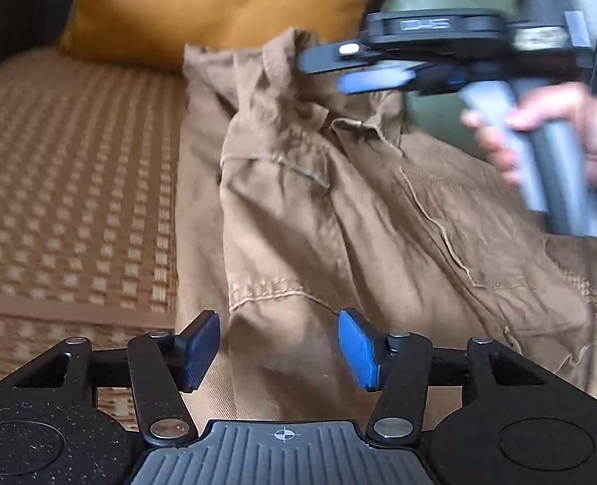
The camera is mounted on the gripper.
The range from the camera to the point at x=8, y=281 is 15.4 cm.
The distance from the point at x=180, y=58 to the point at x=382, y=298 is 35.6 cm.
Out of the point at x=52, y=410 and the point at x=177, y=233, the one further from the camera is the point at x=177, y=233.
When the point at x=253, y=197 and the point at x=180, y=58 are compared by distance to the camera, the closer is the point at x=253, y=197.
Of the pair the point at x=382, y=298 and the point at x=75, y=387, the one farther out is the point at x=382, y=298.
Measured point to point, the point at x=177, y=233 and the point at x=52, y=410 are 16.9 cm apart.
The vector from the point at x=8, y=281 to the point at x=75, y=387 has a length of 13.7 cm.
